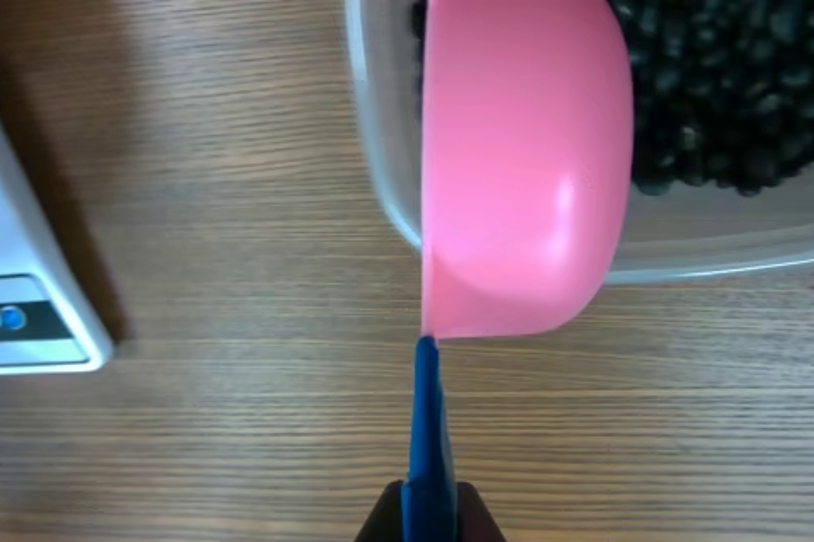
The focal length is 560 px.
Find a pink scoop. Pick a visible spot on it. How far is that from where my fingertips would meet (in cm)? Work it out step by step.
Where the fingertips would meet: pixel (431, 508), depth ≈ 9.5 cm
Pink scoop: pixel (528, 79), depth ≈ 10.0 cm
Ahead = object depth - fingertip depth = 10.0 - 9.5 = 0.5 cm
Right of the fingertips ≈ 1.7 cm
Down from the fingertips ≈ -7.6 cm
Total distance = √(ahead² + right² + down²) = √(0.5² + 1.7² + (-7.6)²) = 7.8 cm
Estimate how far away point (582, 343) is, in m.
0.266
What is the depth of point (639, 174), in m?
0.193
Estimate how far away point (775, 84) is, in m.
0.171
